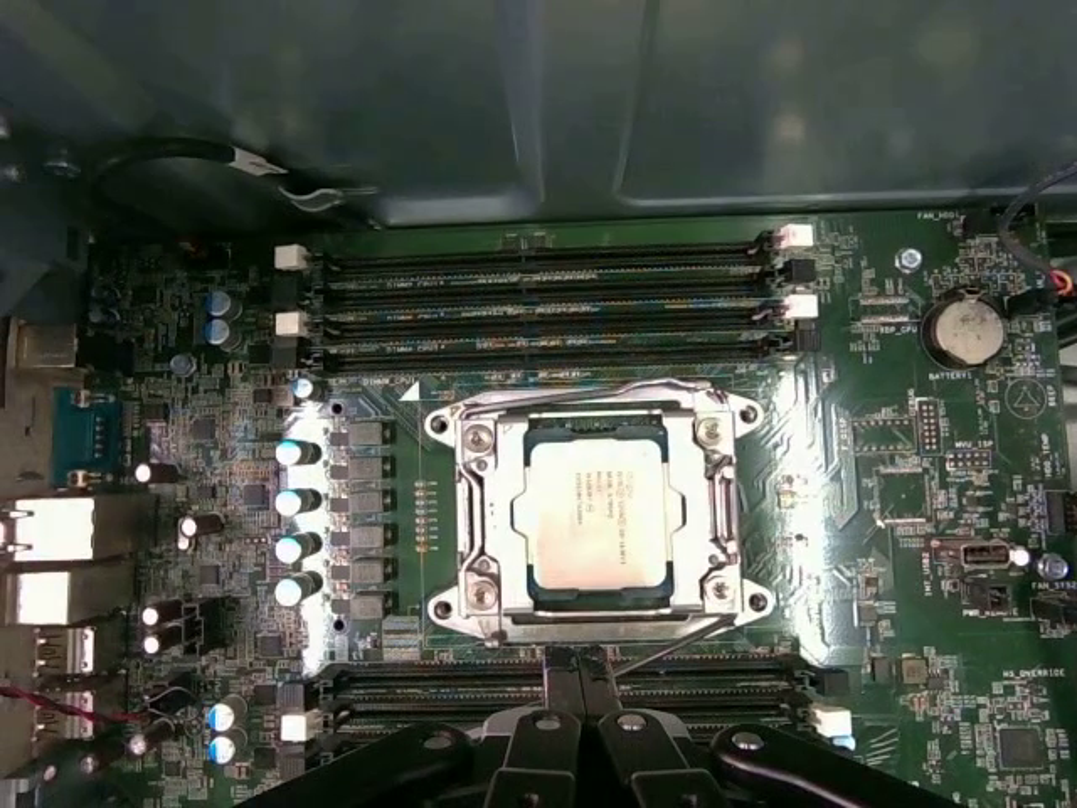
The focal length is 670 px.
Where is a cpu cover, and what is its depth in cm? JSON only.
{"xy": [477, 507], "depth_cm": 19.8}
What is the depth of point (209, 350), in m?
0.210
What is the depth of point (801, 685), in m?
0.183
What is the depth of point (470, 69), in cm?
13.4
